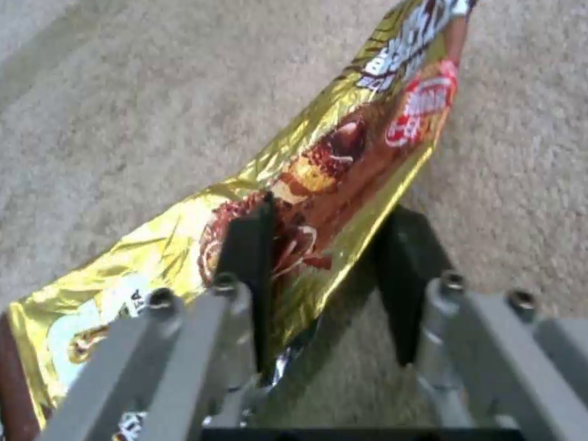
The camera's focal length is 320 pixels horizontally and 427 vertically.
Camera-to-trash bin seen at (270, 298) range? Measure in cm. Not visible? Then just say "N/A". N/A
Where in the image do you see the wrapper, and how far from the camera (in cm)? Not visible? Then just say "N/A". (343, 147), 12.4 centimeters
